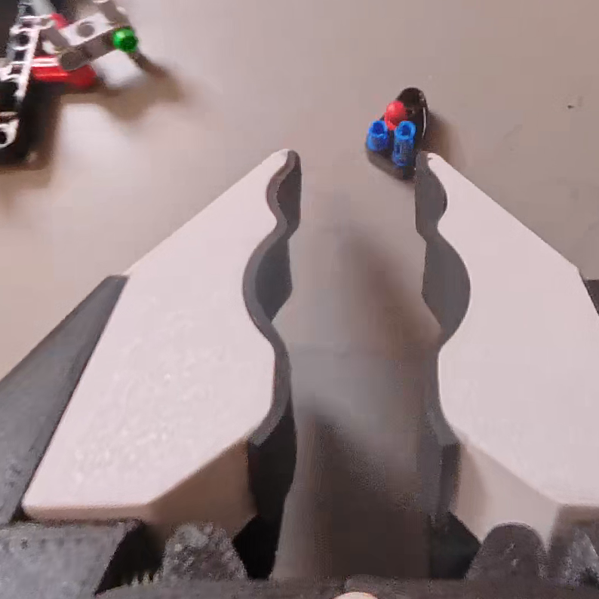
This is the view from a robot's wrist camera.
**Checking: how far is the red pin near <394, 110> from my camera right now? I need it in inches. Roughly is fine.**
6in

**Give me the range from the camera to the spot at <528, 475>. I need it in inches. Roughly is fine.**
3in

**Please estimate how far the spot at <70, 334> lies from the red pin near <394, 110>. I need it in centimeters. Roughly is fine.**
10cm

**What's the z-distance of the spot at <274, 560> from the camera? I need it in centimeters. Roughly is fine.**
15cm

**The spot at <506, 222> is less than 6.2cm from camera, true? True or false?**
false

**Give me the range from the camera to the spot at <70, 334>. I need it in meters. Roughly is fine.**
0.09m

